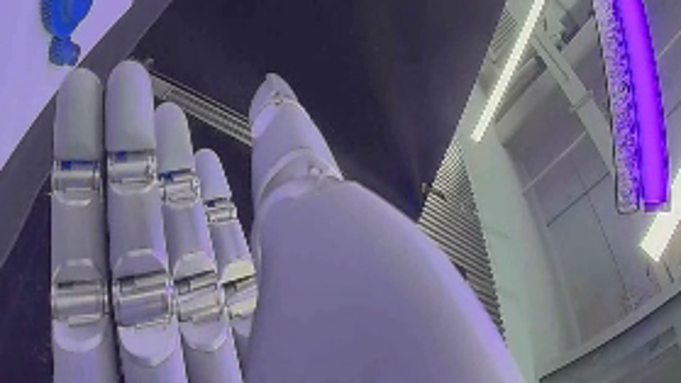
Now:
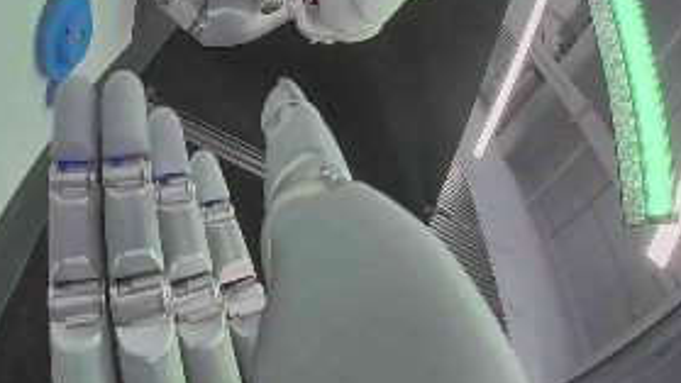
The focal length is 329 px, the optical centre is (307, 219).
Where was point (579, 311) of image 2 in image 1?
[572, 299]
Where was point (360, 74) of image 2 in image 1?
[359, 50]
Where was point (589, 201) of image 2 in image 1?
[585, 191]
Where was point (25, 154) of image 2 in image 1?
[28, 108]
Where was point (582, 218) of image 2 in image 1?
[578, 207]
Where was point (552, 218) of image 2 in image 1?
[548, 206]
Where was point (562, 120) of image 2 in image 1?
[562, 109]
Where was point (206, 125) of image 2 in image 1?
[208, 99]
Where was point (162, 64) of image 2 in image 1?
[162, 34]
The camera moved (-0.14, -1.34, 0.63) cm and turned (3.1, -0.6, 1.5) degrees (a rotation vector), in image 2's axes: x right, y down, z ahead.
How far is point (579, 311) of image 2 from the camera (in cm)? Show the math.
In image 1: (572, 299)
Lens distortion: too large to triangulate
Estimated depth ≈ 204.5 cm
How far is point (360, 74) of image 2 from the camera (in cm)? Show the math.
In image 1: (359, 50)
Lens distortion: too large to triangulate
Estimated depth ≈ 114.5 cm
